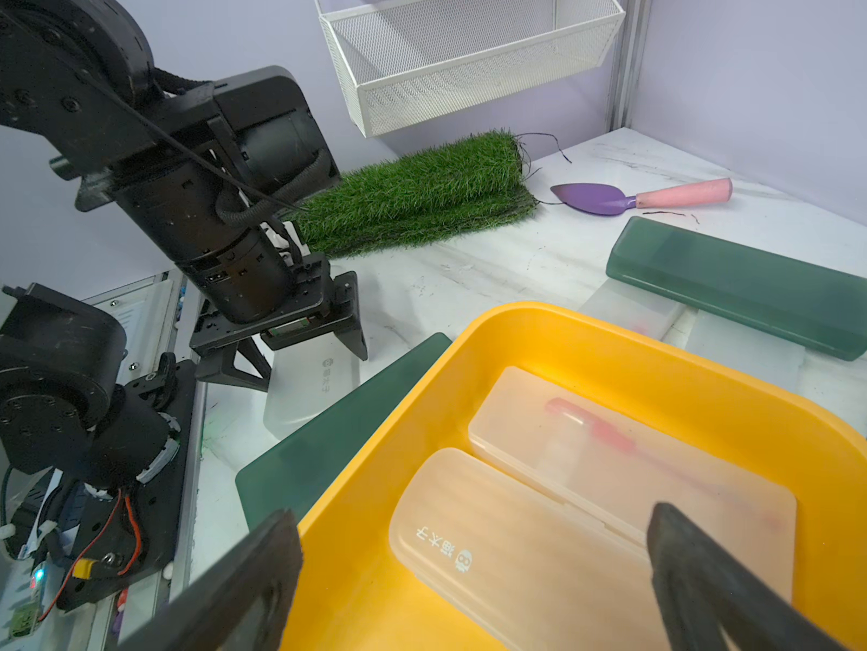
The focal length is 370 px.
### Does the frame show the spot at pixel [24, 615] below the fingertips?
Yes.

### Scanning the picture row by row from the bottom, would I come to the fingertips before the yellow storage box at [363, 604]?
No.

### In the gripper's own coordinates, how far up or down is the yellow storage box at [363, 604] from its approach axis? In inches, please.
The TCP, moving up or down in the tool frame to center on the yellow storage box at [363, 604], needs to go 6.2 inches down.

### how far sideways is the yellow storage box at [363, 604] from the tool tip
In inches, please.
2.5 inches left to line up with the yellow storage box at [363, 604].

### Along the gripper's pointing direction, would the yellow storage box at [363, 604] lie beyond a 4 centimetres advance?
yes

